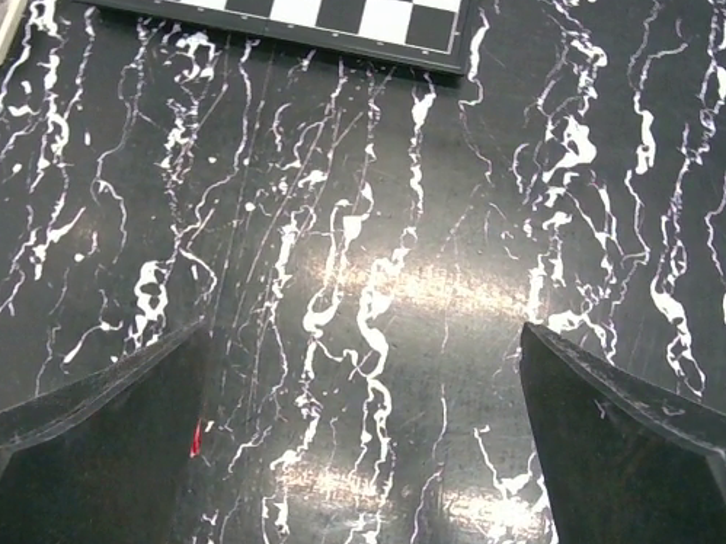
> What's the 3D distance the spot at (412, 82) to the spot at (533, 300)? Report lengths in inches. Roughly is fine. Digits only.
8
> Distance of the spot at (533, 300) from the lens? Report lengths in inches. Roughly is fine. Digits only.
17
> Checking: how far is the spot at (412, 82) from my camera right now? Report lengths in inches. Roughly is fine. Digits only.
18
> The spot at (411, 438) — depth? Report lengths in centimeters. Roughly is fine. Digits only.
41
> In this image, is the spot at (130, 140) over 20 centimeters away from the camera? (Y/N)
Y
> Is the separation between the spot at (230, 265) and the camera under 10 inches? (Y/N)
N
